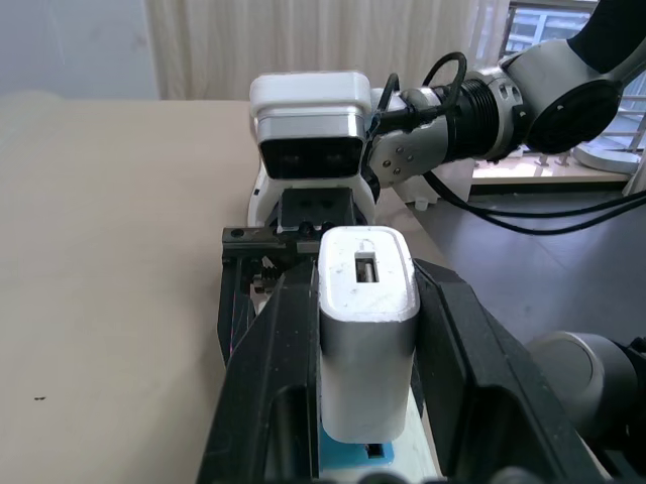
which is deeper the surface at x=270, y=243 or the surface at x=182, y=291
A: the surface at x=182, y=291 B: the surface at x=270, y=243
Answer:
A: the surface at x=182, y=291
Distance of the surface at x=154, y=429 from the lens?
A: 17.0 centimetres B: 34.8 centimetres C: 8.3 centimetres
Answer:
A: 17.0 centimetres
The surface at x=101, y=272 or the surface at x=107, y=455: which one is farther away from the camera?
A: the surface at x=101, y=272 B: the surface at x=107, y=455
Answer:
A: the surface at x=101, y=272
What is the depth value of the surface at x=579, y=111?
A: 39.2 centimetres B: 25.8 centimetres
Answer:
B: 25.8 centimetres
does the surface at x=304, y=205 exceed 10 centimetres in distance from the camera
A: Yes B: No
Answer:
A: Yes
